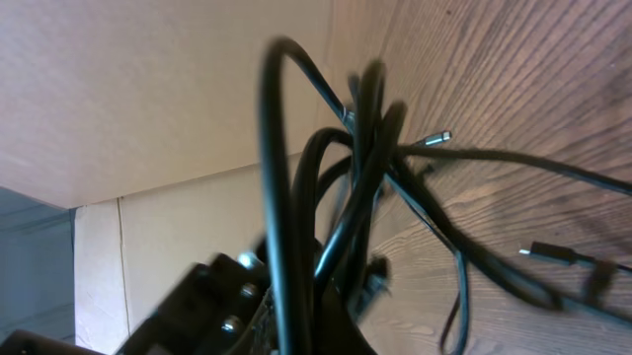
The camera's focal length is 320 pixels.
I'd like the distance from the camera to point (x=502, y=308). No need to be exact. Write numbers in words. Answer: Three hundred thirty-two millimetres.
Which of point (x=410, y=246) and point (x=235, y=127) is at the greater distance from the camera? Answer: Point (x=235, y=127).
depth from camera for point (x=97, y=250)
No need to be exact. Write numbers in words. Answer: Nine hundred seventy-two millimetres.
Is point (x=137, y=138) nearer the camera than point (x=439, y=17) is? Answer: No.
How far away from the viewer does point (x=367, y=58) sit? No need to be exact. Write numbers in words. Answer: Four hundred sixty-three millimetres.
I need the actual distance from point (x=137, y=138) to point (x=97, y=250), not the on-screen one. No need to be exact. Write numbers in words. Answer: Four hundred ninety-four millimetres.
Calculate the distance from point (x=367, y=58) to point (x=502, y=308). No need to be exact. Write numbers in words. Answer: Three hundred fifty-five millimetres.
